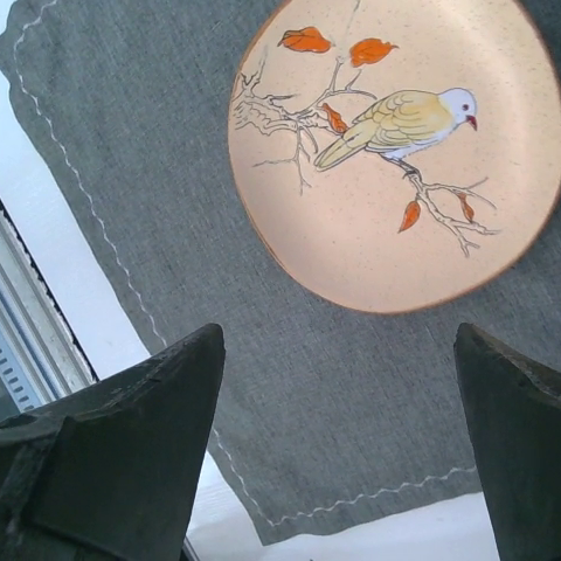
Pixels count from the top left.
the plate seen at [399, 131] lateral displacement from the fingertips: Right 3.6 centimetres
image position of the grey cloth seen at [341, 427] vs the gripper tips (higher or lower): Lower
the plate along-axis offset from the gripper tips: 16.2 centimetres
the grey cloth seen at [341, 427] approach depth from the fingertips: 5.4 centimetres
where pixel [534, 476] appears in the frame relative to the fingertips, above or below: Below
